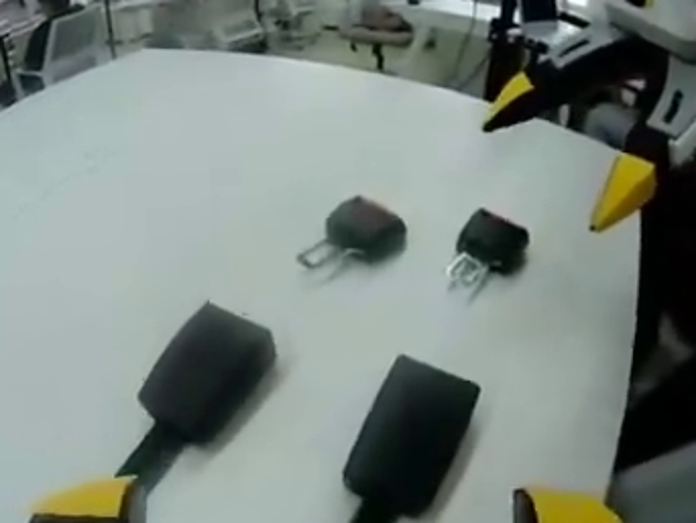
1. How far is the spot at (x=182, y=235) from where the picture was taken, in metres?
0.326 m.
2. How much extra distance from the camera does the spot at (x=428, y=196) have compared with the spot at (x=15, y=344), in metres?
Depth difference is 0.166 m.
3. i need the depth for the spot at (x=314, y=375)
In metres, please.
Its depth is about 0.239 m.
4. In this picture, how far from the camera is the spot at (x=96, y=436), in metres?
Maybe 0.193 m.
